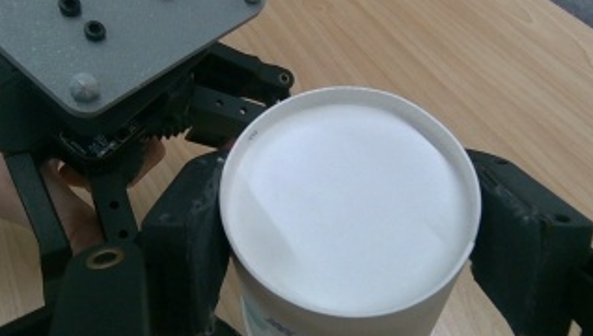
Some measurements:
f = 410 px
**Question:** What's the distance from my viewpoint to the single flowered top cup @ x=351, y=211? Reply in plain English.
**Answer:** It's roughly 0.08 meters from the lens.

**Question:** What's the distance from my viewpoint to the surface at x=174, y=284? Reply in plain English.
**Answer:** It's roughly 0.07 meters from the lens.

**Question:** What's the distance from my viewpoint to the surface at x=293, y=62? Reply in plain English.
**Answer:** It's roughly 0.36 meters from the lens.

